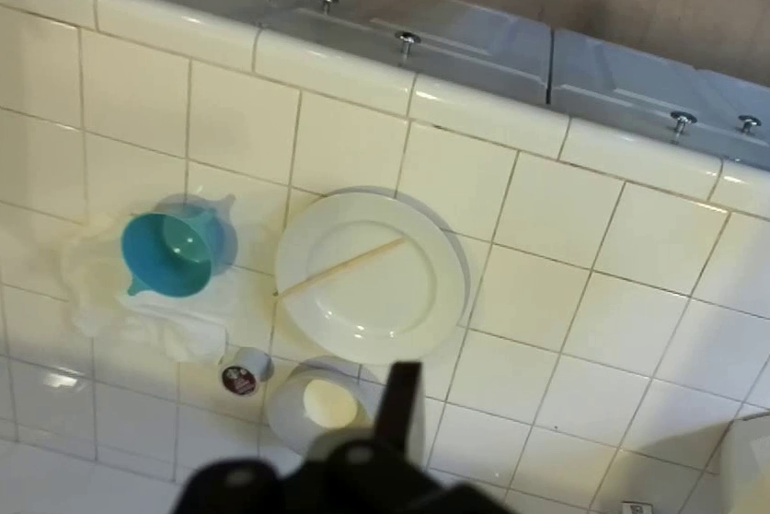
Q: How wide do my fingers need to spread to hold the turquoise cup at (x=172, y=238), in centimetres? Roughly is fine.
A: 10 centimetres
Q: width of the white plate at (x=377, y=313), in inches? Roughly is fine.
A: 8 inches
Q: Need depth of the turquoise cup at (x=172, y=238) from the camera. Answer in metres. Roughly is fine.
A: 0.75 metres
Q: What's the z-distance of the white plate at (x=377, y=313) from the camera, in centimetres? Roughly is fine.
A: 77 centimetres
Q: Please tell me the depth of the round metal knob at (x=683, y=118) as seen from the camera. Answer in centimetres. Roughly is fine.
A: 77 centimetres
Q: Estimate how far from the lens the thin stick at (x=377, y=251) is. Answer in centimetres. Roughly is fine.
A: 73 centimetres
